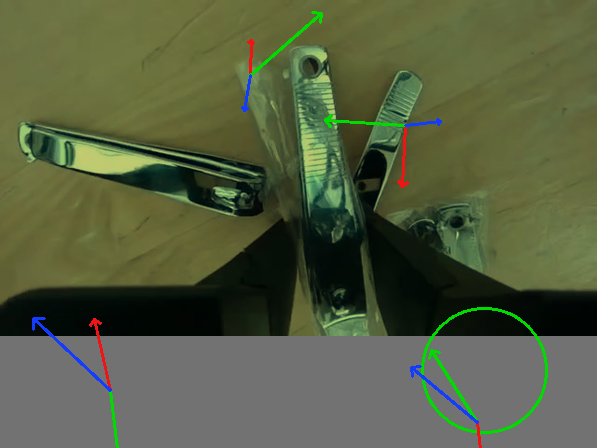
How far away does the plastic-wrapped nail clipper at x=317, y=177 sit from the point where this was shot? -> roughly 8.5 cm
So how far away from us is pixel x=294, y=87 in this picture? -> roughly 8.4 cm
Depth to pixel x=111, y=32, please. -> roughly 8.9 cm
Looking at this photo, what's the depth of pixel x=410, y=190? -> roughly 10.8 cm
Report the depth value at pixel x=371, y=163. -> roughly 9.4 cm
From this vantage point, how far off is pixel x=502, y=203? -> roughly 11.0 cm
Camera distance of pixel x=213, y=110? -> roughly 9.7 cm
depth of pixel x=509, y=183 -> roughly 10.8 cm
